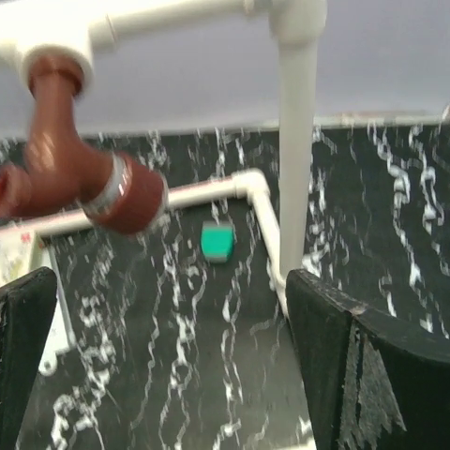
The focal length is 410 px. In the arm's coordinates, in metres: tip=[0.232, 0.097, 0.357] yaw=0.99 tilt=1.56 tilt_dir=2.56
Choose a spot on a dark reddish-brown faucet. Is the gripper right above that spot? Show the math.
Dark reddish-brown faucet: pixel (72, 173)
Spot straight below the gripper: below the image
Gap right in the image ≈ -0.037 m
Gap up in the image ≈ 0.040 m
Image right, in the arm's axes = (cos(yaw), sin(yaw)) = (cos(0.99), sin(0.99)) = (0.549, 0.836)
Image up, in the arm's axes = (-sin(yaw), cos(yaw)) = (-0.836, 0.549)
Move = gap right × image right + gap up × image up = -0.037 × (0.549, 0.836) + 0.040 × (-0.836, 0.549) = (-0.054, -0.009) m
Target = tip + move = (0.232, 0.097) + (-0.054, -0.009) = (0.178, 0.088) m
Length of the move = √((-0.054)² + (-0.009)²) = 0.055 m
Lined up (within 0.02 m)? 0.055 ≥ 0.02, so no
